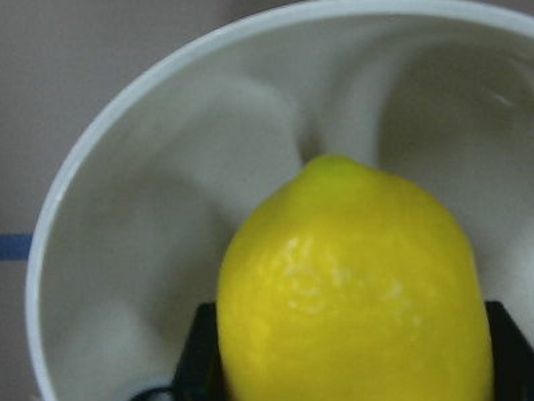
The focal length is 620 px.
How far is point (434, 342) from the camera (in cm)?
13.0
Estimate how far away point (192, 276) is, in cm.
18.3
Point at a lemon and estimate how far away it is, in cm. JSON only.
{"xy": [351, 320], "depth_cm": 12.8}
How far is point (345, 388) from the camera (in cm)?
13.0
